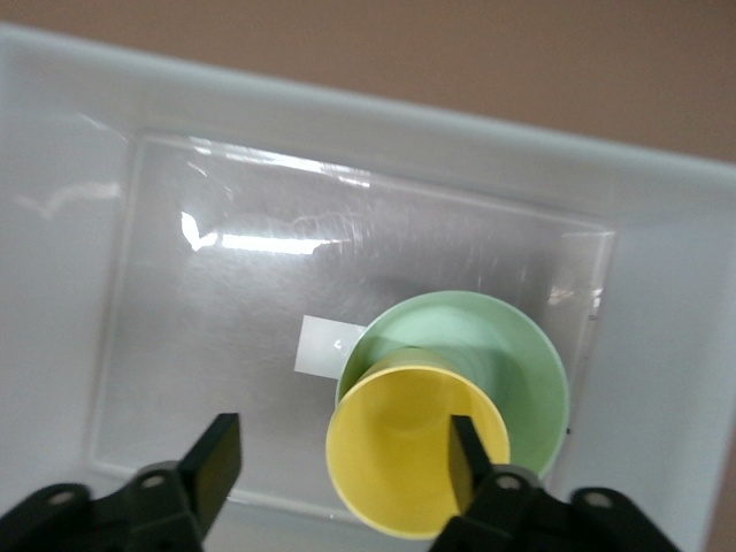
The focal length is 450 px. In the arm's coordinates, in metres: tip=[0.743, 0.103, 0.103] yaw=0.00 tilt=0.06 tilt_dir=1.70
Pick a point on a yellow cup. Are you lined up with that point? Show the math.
Yellow cup: at (389, 424)
Spot straight below the gripper: (350, 411)
Gap right in the picture ≈ 0.020 m
Gap up in the picture ≈ -0.026 m
Picture right, in the arm's axes = (cos(yaw), sin(yaw)) = (cos(0.00), sin(0.00)) = (1.000, 0.000)
Picture up, in the arm's axes = (-sin(yaw), cos(yaw)) = (0.000, 1.000)
Move = gap right × picture right + gap up × picture up = 0.020 × (1.000, 0.000) + (-0.026) × (0.000, 1.000) = (0.020, -0.026) m
Target = tip + move = (0.743, 0.103) + (0.020, -0.026) = (0.763, 0.077) m
Distance to move = √(0.020² + (-0.026)²) = 0.033 m
Lined up (within 0.02 m)? 0.033 ≥ 0.02, so no
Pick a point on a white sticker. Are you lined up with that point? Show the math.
White sticker: at (328, 342)
Spot straight below the gripper: (350, 411)
Gap right in the picture ≈ -0.017 m
Gap up in the picture ≈ 0.023 m
Picture right, in the arm's axes = (cos(yaw), sin(yaw)) = (cos(0.00), sin(0.00)) = (1.000, 0.000)
Picture up, in the arm's axes = (-sin(yaw), cos(yaw)) = (0.000, 1.000)
Move = gap right × picture right + gap up × picture up = -0.017 × (1.000, 0.000) + 0.023 × (0.000, 1.000) = (-0.017, 0.023) m
Target = tip + move = (0.743, 0.103) + (-0.017, 0.023) = (0.726, 0.126) m
Distance to move = √((-0.017)² + 0.023²) = 0.029 m
Lined up (within 0.02 m)? 0.029 ≥ 0.02, so no
